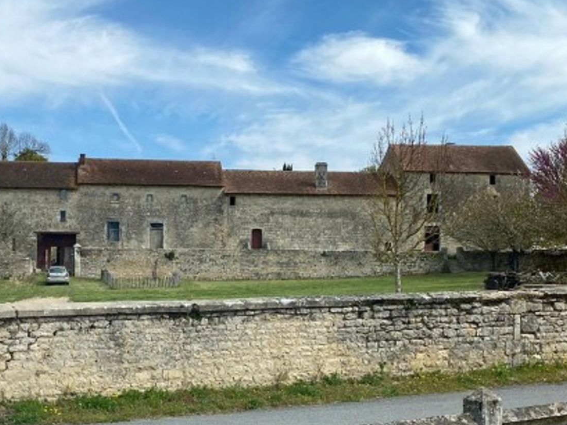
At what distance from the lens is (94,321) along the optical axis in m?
11.6

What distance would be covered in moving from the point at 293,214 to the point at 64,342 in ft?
160

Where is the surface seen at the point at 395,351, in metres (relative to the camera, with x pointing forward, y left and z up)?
(13.13, -1.92, -2.40)

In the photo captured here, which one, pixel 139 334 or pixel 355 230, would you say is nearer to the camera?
pixel 139 334

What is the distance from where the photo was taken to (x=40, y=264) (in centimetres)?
5722

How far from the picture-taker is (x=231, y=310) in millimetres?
12253

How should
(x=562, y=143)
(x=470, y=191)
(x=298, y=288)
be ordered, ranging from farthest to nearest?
1. (x=470, y=191)
2. (x=298, y=288)
3. (x=562, y=143)

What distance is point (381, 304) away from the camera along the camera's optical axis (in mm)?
13153

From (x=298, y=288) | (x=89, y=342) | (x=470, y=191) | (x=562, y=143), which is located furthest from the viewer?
(x=470, y=191)

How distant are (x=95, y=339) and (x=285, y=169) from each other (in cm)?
5642

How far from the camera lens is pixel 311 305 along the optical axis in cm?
1273

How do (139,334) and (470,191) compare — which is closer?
(139,334)

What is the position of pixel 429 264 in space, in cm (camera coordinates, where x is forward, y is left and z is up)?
(5095, -955, -351)

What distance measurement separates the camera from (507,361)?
13.8 metres

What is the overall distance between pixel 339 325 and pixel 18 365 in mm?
5307

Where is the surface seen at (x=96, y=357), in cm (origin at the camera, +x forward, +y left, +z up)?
(1152, 293, -227)

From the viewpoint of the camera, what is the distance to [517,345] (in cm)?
1385

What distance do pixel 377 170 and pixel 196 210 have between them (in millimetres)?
28566

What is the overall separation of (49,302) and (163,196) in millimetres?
30664

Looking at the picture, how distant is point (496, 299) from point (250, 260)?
38616 millimetres

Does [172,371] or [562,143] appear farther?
[562,143]

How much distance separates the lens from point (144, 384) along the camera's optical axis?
11669mm

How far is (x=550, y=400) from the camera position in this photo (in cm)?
1115
